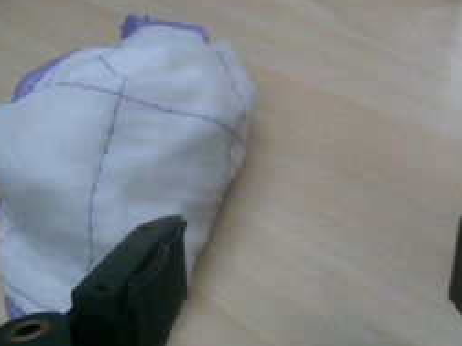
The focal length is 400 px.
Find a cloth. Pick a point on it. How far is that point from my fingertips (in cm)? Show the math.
Where the fingertips would meet: pixel (313, 235), depth ~ 11.2 cm
Cloth: pixel (109, 151), depth ~ 13.2 cm
Forward = object depth - fingertip depth = 13.2 - 11.2 = 2.0 cm
Right of the fingertips ~ -6.6 cm
Down from the fingertips ~ -2.7 cm
Distance = sqrt(forward**2 + right**2 + down**2) = sqrt(2.0**2 + (-6.6)**2 + (-2.7)**2) = 7.4 cm
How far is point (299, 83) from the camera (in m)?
0.20
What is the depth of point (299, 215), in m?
0.16
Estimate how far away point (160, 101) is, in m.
0.14
